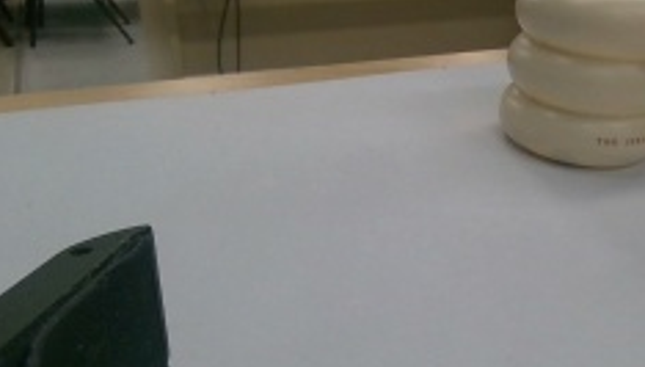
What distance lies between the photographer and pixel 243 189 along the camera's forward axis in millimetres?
319

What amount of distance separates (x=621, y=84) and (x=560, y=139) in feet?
0.144

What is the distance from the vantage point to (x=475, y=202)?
0.307 meters

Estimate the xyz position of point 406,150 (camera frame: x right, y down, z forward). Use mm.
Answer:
(52, -20, 364)

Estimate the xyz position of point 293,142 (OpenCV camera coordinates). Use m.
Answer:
(-0.016, -0.025, 0.373)

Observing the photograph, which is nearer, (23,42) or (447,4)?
(447,4)

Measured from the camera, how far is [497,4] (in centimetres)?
179.2

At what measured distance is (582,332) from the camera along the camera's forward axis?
0.706 ft

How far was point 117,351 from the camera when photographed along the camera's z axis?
0.083 metres

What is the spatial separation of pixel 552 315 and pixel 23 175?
0.271m

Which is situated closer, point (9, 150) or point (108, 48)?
point (9, 150)

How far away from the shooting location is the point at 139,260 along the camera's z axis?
9.0cm

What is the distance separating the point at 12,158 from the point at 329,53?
142.7 centimetres

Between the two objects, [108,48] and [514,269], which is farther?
[108,48]

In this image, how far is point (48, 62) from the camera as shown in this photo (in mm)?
2831

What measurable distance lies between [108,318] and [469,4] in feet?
6.008

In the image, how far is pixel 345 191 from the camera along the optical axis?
31.8 cm
